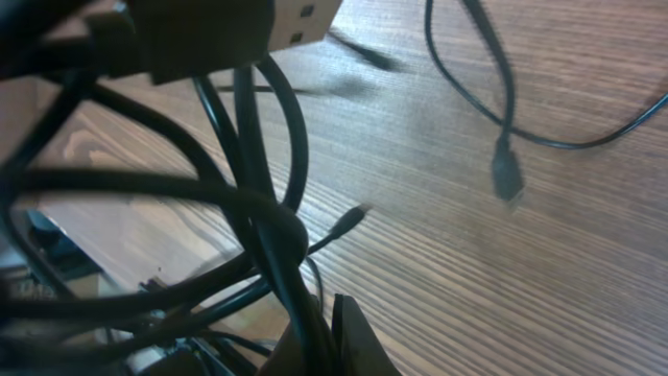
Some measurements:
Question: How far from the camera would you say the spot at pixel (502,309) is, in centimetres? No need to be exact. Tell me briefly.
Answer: From the lens, the spot at pixel (502,309) is about 23 cm away.

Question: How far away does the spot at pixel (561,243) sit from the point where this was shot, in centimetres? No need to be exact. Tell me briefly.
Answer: The spot at pixel (561,243) appears at a camera distance of 21 cm.

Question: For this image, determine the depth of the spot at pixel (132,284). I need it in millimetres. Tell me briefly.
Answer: From where the picture was taken, the spot at pixel (132,284) is about 508 mm away.

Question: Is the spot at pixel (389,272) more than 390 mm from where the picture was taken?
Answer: no

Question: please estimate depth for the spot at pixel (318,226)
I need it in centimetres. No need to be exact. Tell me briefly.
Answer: The camera is separated from the spot at pixel (318,226) by 31 cm.

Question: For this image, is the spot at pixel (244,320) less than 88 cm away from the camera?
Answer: yes

